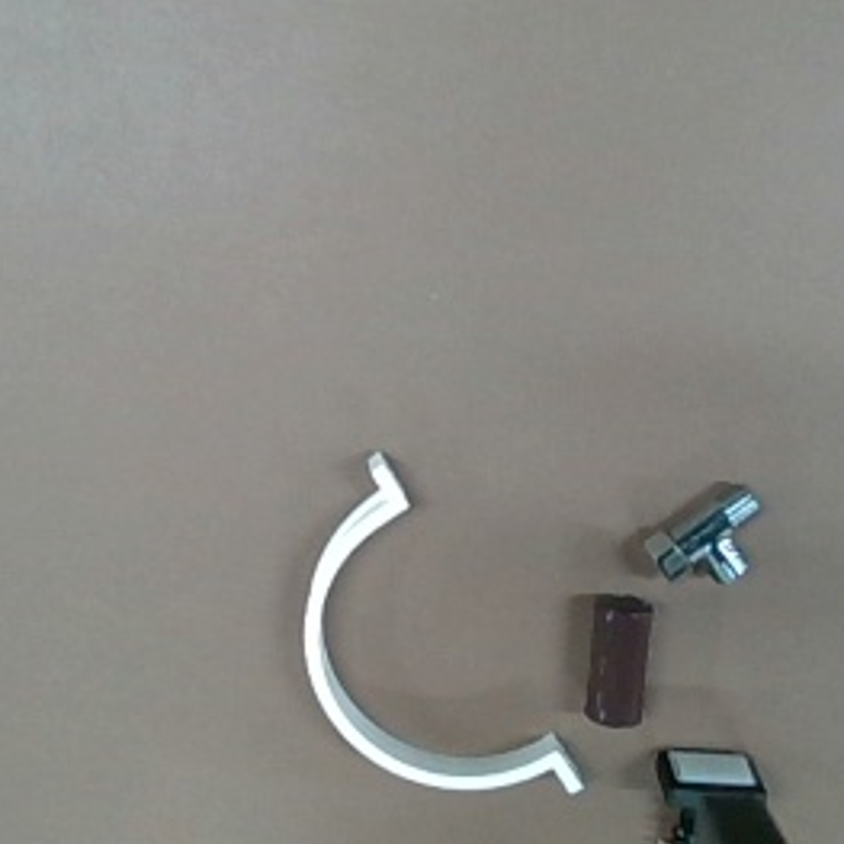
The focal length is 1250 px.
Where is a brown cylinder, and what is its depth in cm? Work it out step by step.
Pixel: (617, 653)
Endpoints: (611, 727), (624, 599)
Span in the image = sqrt((624 - 611)**2 + (727 - 599)**2) = 129 px
True span ~ 6.6 cm
Distance = focal length * true span / span in the image = 1250 * 6.6 / 129 = 64.0 cm
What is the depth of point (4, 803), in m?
0.656
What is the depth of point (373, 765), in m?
0.654
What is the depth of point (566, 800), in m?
0.658
